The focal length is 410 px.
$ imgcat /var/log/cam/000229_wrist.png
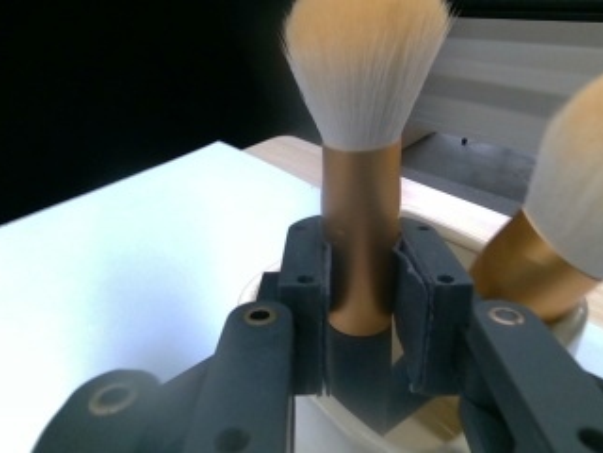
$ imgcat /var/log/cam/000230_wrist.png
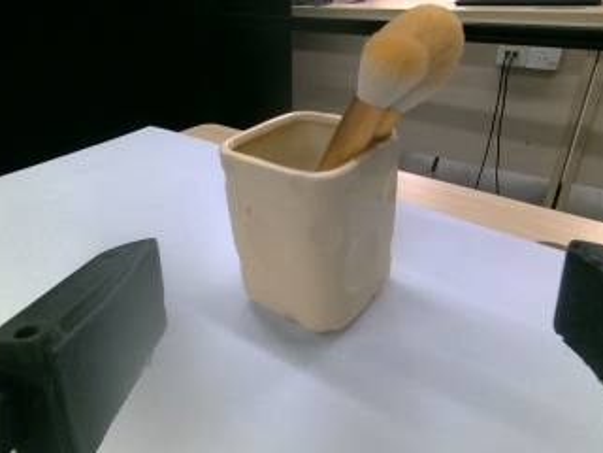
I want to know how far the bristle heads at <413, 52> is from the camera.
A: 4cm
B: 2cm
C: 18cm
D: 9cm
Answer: C
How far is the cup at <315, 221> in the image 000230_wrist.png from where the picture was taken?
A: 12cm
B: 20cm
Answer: B
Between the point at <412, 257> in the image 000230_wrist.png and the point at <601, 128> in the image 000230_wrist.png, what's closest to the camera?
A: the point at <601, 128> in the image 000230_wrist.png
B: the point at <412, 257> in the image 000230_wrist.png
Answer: B
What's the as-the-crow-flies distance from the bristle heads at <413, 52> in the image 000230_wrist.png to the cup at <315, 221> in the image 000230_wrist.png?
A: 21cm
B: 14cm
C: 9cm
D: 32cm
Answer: C
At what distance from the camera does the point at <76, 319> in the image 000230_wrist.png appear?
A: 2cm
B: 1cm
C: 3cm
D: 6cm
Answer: D
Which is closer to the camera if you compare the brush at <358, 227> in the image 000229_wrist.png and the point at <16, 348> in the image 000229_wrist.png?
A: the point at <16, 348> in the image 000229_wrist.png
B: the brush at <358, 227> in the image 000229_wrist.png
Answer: B
